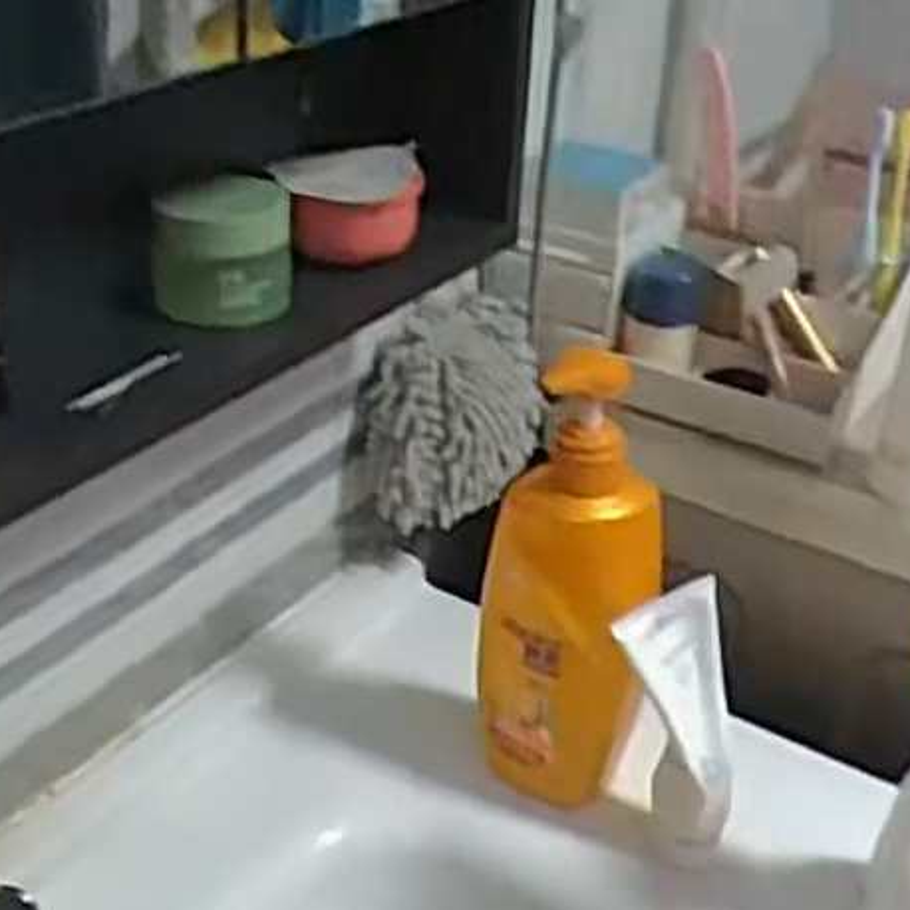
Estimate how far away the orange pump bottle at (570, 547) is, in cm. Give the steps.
Edges: (619, 356), (529, 796)
Real span ≈ 23.5 cm
Span in the image = √((619 − 529)² + (796 − 356)²) = 449 px
Focal length ≈ 1340 px
Depth = focal length × real span ÷ span in the image = 1340 × 23.5 ÷ 449 = 70.1 cm
